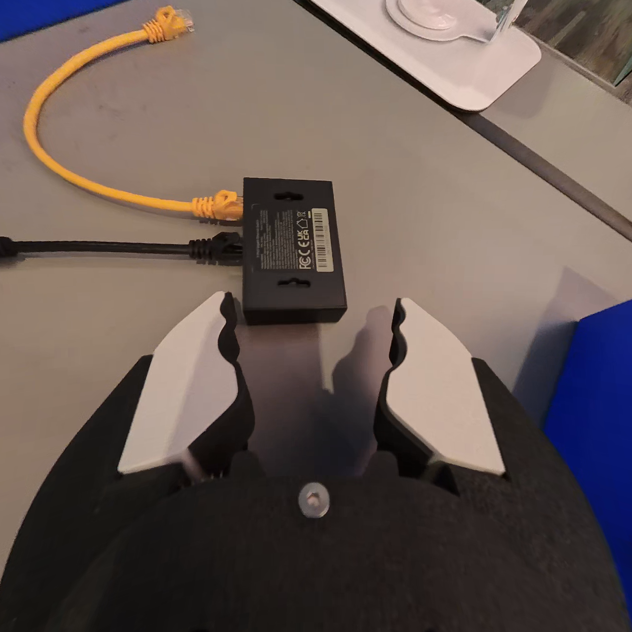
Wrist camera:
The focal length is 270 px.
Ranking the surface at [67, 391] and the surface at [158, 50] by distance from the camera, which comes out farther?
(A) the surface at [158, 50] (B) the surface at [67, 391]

A

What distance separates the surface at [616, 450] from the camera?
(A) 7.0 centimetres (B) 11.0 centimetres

B

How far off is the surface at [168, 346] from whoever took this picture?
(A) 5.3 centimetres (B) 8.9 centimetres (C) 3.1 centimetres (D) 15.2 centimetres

B

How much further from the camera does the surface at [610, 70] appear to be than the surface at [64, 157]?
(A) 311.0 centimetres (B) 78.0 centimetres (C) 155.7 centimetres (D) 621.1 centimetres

C

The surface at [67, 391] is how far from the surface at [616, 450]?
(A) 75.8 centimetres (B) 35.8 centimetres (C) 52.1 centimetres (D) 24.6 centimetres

D

